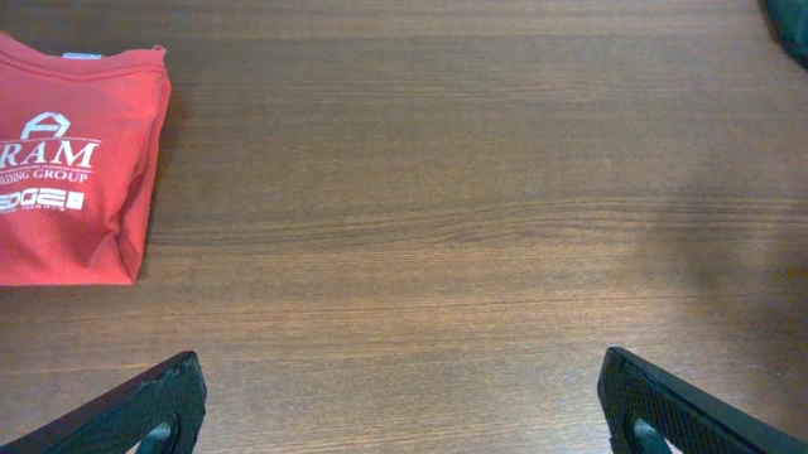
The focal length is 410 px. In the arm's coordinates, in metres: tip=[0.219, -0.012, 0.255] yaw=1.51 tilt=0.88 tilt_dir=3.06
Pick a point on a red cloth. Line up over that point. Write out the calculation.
Red cloth: at (82, 106)
Where the gripper would land: (391, 398)
Offset right in the image: about -0.295 m
Offset up in the image: about 0.246 m
Image right, in the arm's axes = (cos(yaw), sin(yaw)) = (cos(1.51), sin(1.51)) = (0.061, 0.998)
Image up, in the arm's axes = (-sin(yaw), cos(yaw)) = (-0.998, 0.061)
Move = offset right * image right + offset up * image up = -0.295 * (0.061, 0.998) + 0.246 * (-0.998, 0.061) = (-0.264, -0.279) m
New position = tip + move = (0.219, -0.012) + (-0.264, -0.279) = (-0.045, -0.291) m
Length of the move = sqrt((-0.264)^2 + (-0.279)^2) = 0.384 m
Lined up before moving (within 0.02 m)? 0.384 >= 0.02, so no
